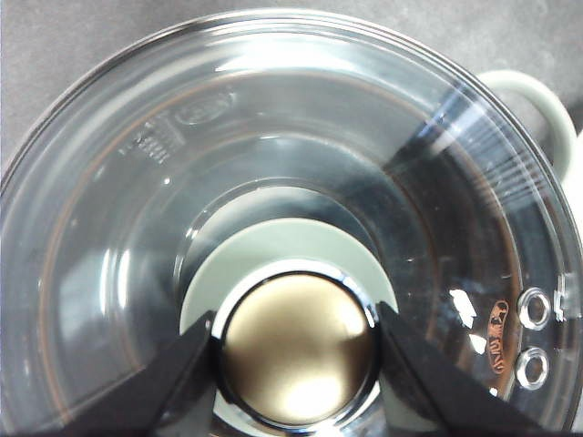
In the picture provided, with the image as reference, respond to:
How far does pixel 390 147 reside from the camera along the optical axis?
0.729ft

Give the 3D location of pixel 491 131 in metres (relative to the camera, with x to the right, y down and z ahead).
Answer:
(0.082, -0.038, 0.181)

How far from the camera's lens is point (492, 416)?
0.068 m

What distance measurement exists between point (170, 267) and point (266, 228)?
0.154 meters

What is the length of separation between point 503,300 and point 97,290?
7.66 inches

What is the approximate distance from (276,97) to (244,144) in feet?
0.161

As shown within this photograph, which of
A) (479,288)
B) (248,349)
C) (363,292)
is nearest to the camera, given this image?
(248,349)

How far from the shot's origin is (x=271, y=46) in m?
0.173

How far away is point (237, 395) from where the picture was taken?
0.256 feet

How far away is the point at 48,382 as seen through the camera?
17.2 centimetres

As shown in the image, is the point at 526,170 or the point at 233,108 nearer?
the point at 526,170

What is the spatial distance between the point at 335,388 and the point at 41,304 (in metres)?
0.145

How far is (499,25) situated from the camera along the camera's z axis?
32.9 centimetres

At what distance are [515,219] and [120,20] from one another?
0.296 metres

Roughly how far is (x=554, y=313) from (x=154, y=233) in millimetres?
207

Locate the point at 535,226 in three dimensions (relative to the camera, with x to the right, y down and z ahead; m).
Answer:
(0.098, 0.004, 0.177)

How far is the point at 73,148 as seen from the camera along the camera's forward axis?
0.542 ft

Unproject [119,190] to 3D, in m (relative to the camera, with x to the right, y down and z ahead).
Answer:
(-0.090, -0.013, 0.203)

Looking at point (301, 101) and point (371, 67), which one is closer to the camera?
point (371, 67)

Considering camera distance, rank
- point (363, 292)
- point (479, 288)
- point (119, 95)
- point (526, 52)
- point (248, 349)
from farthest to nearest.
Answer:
point (526, 52)
point (479, 288)
point (119, 95)
point (363, 292)
point (248, 349)

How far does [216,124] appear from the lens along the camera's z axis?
0.216 m

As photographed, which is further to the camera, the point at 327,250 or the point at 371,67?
the point at 371,67

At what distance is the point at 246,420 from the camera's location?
75mm
